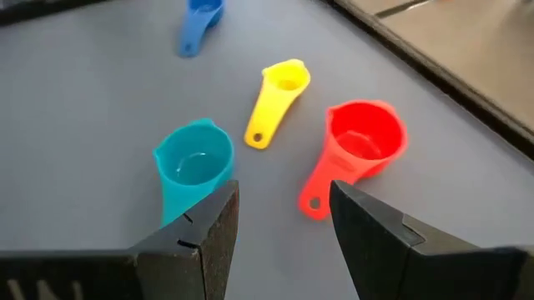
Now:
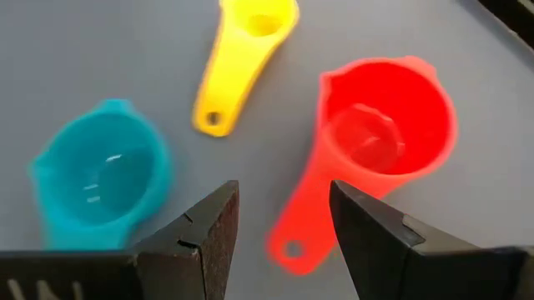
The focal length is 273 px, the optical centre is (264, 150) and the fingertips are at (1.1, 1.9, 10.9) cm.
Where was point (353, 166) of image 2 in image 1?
[350, 155]
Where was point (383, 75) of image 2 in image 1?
[363, 111]
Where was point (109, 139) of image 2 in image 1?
[198, 142]
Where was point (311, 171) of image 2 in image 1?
[323, 160]
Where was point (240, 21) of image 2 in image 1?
[274, 82]
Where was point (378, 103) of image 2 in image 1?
[362, 129]
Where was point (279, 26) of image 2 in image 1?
[298, 85]
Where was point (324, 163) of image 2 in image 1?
[332, 153]
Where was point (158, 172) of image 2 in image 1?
[232, 159]
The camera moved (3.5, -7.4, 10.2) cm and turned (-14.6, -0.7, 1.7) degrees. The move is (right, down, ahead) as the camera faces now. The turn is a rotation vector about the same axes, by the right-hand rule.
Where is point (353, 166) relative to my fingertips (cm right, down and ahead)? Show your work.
In image 1: (350, 155)
Lens distortion: small
With the camera's turn undone = (350, 155) rotated by (14.6, 0.7, -1.7) degrees = (355, 81)
Shift in y = 81 - 166 = -85 px
Pixels from centre = 81 - 150 = -69 px
Depth = (focal length · move down - pixels from centre · move ahead) / shift = (273 · (-7.4) - (-69) · 10.2) / (-85) = (-2020.2 - (-703.8)) / (-85) = -1316.4 / (-85) = 15.5 cm
Right of the camera = (x - centre x) · depth / focal length = (353 - 264) · 15.5 / 273 = 5.1 cm
Down from the camera = (y - centre y) · depth / focal length = (166 - 150) · 15.5 / 273 = 0.9 cm
From the fingertips = (right, down, depth) - fingertips = (5.1, 0.9, 15.5) - (1.1, 1.9, 10.9) = (4.0, -1.0, 4.6) cm
Is that point where the fingertips would close? no
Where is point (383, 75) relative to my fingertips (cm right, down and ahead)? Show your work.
In image 1: (363, 111)
Lens distortion: small
With the camera's turn undone = (363, 111) rotated by (14.6, 0.7, -1.7) degrees = (372, 32)
Shift in y = 32 - 75 = -43 px
Pixels from centre = 32 - 150 = -118 px
Depth = (focal length · move down - pixels from centre · move ahead) / shift = (273 · (-7.4) - (-118) · 10.2) / (-43) = (-2020.2 - (-1203.6)) / (-43) = -816.6 / (-43) = 19.0 cm
Right of the camera = (x - centre x) · depth / focal length = (383 - 264) · 19.0 / 273 = 8.3 cm
Down from the camera = (y - centre y) · depth / focal length = (75 - 150) · 19.0 / 273 = -5.2 cm
From the fingertips = (right, down, depth) - fingertips = (8.3, -5.2, 19.0) - (1.1, 1.9, 10.9) = (7.2, -7.1, 8.1) cm
Is that point where the fingertips would close? no
